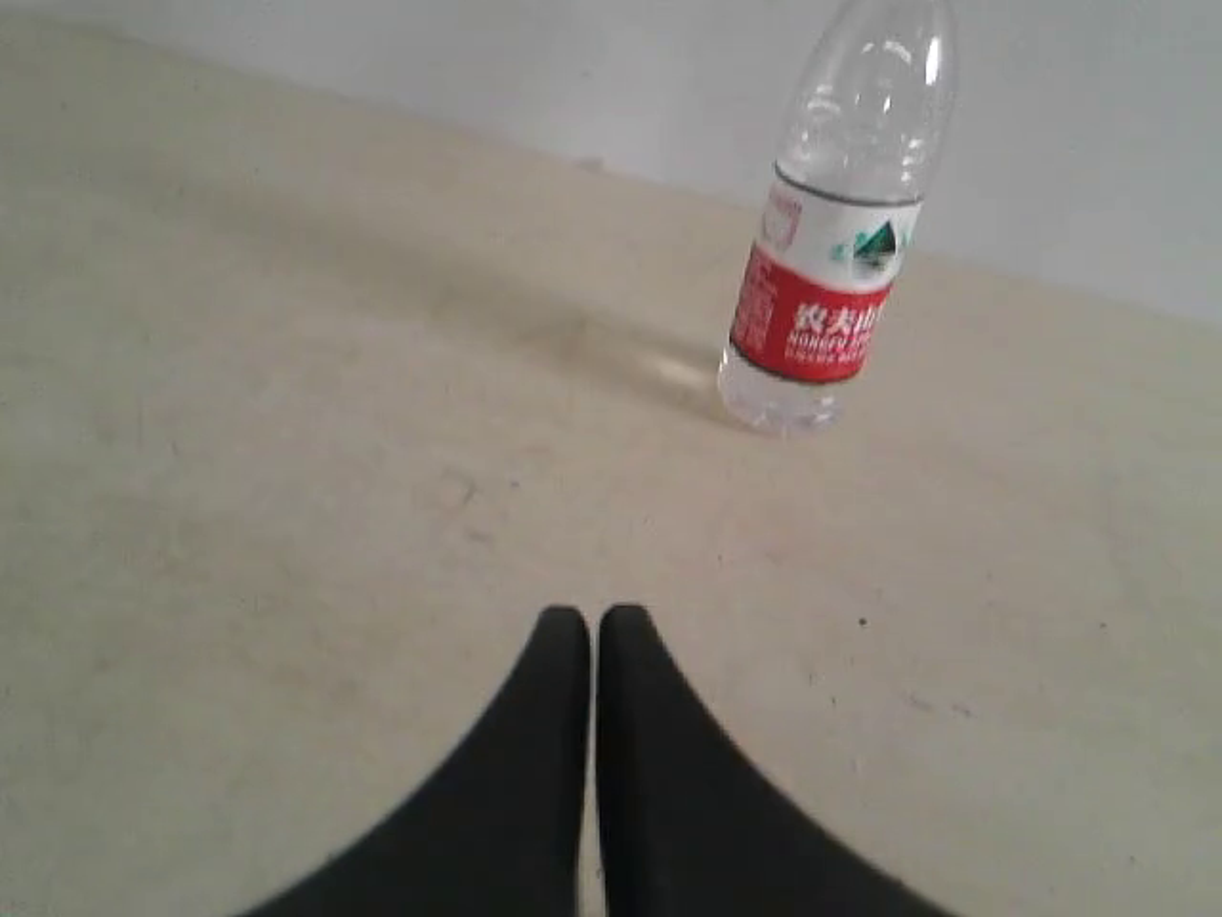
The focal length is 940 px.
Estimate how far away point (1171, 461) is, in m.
0.482
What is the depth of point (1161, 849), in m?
0.300
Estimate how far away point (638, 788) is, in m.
0.077
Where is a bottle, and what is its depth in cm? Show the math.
Location: (875, 90)
Opposite edges: (769, 189), (912, 232)
Size in the image = sqrt((912 - 769)^2 + (232 - 189)^2) = 149 px
Physical size: about 6.1 cm
Distance = focal length * physical size / size in the image = 940 * 6.1 / 149 = 38.5 cm
